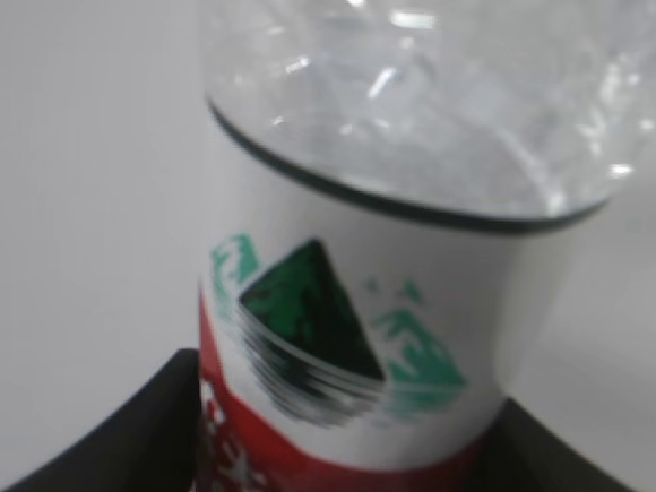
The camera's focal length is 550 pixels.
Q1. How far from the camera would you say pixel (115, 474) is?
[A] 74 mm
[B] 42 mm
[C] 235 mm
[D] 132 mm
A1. [A]

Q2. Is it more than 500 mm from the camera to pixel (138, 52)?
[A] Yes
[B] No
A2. [B]

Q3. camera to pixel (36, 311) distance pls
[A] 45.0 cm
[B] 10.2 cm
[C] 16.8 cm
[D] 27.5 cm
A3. [D]

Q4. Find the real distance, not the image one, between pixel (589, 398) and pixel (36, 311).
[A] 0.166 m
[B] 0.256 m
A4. [B]

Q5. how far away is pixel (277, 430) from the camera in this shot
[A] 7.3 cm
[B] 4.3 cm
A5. [A]

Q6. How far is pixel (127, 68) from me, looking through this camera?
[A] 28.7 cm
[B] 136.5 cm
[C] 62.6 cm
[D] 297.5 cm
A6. [A]

